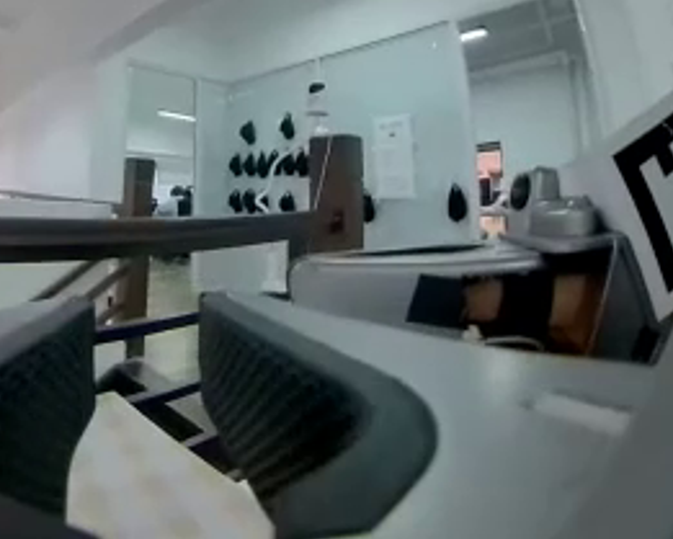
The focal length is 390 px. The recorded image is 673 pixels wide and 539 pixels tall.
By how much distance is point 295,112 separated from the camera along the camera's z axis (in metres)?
3.71

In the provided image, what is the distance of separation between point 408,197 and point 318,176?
204.0 centimetres

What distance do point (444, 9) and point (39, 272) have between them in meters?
3.46

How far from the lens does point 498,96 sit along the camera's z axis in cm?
609.3

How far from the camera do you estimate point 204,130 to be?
157.12 inches

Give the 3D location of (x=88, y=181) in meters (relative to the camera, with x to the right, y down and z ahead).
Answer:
(-2.051, -0.632, 2.815)

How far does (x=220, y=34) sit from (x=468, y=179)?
2.98 metres

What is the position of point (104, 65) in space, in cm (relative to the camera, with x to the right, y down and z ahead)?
(-193.5, -170.0, 262.0)

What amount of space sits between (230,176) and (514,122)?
4534 mm

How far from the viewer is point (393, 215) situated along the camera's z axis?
3.44 m

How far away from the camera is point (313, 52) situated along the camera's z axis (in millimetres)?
3432

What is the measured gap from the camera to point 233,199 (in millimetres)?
4302

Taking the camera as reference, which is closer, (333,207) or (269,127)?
(333,207)

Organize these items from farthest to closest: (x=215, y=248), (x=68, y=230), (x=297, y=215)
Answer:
(x=297, y=215), (x=215, y=248), (x=68, y=230)

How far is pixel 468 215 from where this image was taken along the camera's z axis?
317.0 cm

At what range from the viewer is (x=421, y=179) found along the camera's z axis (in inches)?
128.52

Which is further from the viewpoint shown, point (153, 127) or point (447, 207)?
point (153, 127)

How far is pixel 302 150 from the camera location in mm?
3752

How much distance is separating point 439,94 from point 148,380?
9.421 feet

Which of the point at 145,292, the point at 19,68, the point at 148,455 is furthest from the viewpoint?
the point at 19,68

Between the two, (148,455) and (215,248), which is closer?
(148,455)

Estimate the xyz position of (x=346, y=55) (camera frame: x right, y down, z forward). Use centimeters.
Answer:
(21.5, -187.9, 332.6)

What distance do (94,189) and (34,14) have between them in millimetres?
2580
